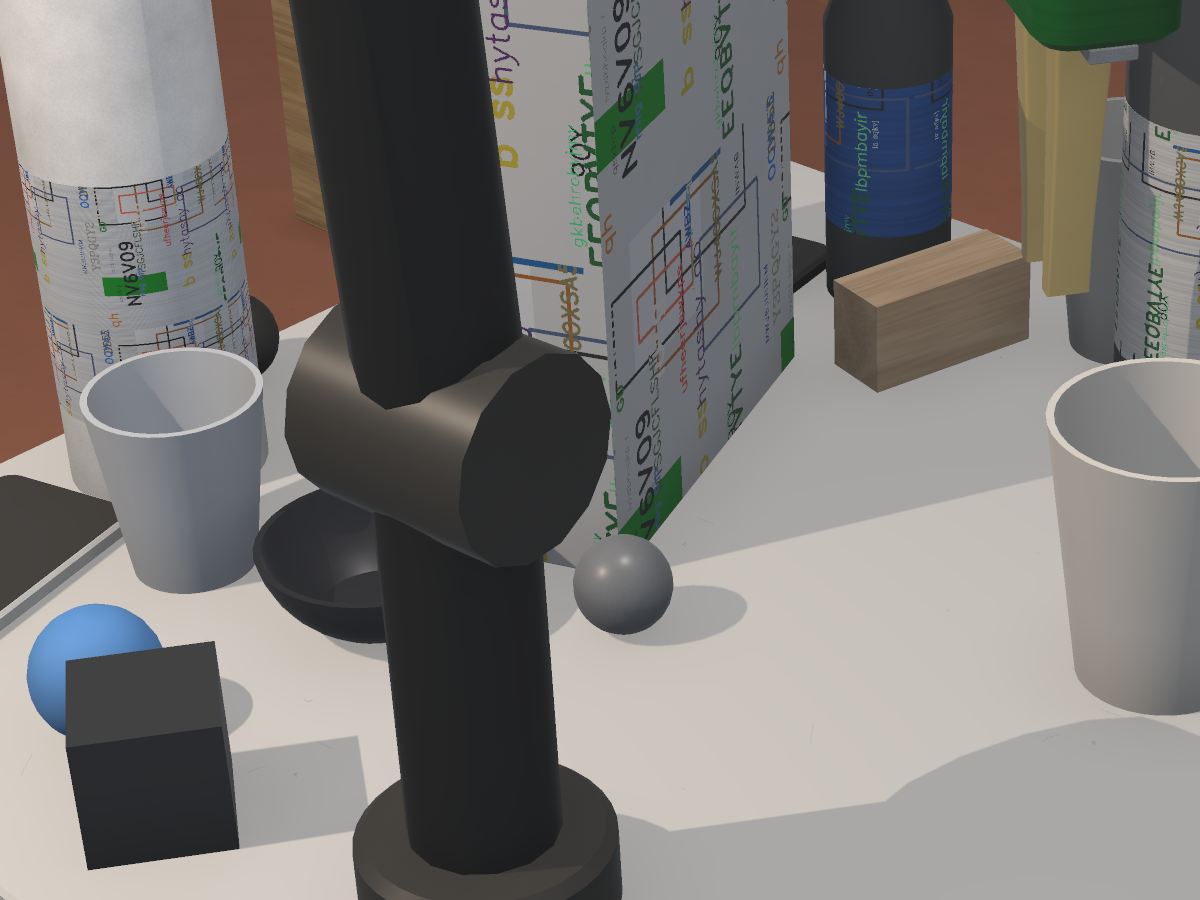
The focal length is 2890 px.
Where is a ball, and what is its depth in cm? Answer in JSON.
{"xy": [623, 584], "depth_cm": 112.7}
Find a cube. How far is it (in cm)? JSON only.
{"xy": [150, 755], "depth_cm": 102.0}
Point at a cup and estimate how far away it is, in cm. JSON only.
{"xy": [183, 476], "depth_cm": 115.7}
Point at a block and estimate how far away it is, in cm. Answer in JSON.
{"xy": [931, 310], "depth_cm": 130.5}
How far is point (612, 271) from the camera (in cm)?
112.4
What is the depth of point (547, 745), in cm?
96.3
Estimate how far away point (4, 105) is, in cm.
345.6
